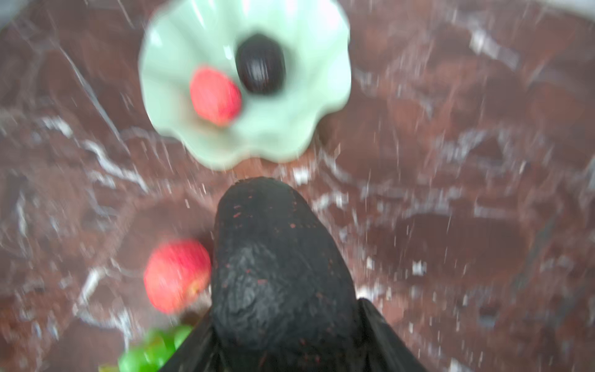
Question: Estimate how far from the lens pixel 354,122 is. Use m. Reply in plain English.
Answer: Close to 0.266 meters.

Question: Please report the distance between the lens and pixel 309,101. Use m. Reply in plain English.
Answer: About 0.259 meters.

Question: depth from camera for pixel 113,93
Use m. Reply in plain English.
Answer: 0.298 meters or so.

Question: What's the distance from my viewpoint to pixel 348,280 (m)? Reply in plain English.
Answer: It's 0.075 meters away.

Question: Does pixel 409,357 appear closer to the camera than pixel 395,21 in this picture? Return a boolean.
Answer: True

Question: What distance separates pixel 354,122 from pixel 395,21 (m)? Reply in plain English.
Answer: They're about 0.161 meters apart.

